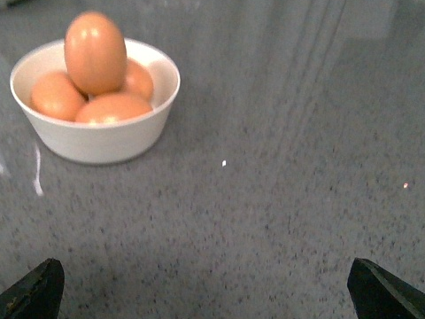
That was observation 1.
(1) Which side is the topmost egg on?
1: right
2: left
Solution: 2
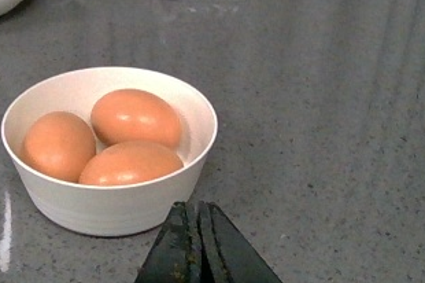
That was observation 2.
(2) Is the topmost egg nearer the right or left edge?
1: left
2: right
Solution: 1
